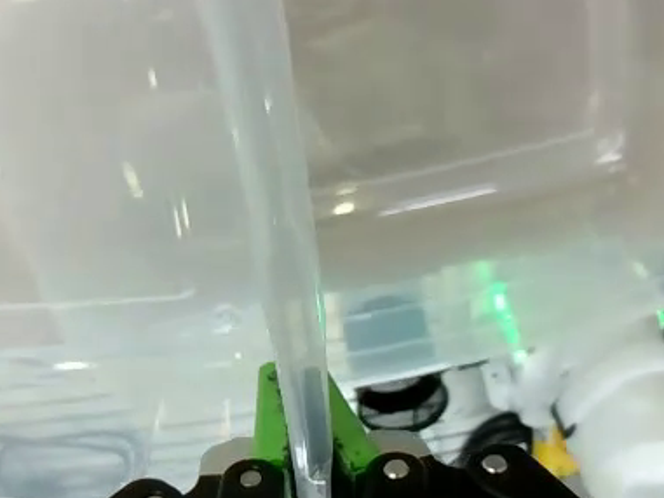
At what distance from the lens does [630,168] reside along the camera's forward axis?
356 mm

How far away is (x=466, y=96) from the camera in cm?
32.1

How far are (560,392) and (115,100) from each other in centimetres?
37.7

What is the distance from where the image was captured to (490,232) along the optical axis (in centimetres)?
37.0

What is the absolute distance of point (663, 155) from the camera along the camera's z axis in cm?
35.3

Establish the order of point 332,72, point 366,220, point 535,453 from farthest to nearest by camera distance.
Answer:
point 535,453 → point 366,220 → point 332,72

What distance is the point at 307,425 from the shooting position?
0.13 metres

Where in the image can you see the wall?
[251, 89]

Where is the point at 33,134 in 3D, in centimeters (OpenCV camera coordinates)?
(-13.7, -5.3, 26.6)

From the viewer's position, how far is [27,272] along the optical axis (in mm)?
290

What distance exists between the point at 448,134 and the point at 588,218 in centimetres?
11.2

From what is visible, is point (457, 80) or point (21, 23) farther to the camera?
point (457, 80)

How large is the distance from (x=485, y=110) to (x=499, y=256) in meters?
0.09

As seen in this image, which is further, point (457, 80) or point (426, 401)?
point (426, 401)

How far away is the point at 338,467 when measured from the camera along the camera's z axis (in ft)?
0.40

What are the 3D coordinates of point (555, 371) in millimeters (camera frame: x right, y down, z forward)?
(175, 95, 469)

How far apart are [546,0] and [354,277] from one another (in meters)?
0.19

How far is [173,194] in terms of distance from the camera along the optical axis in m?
0.28
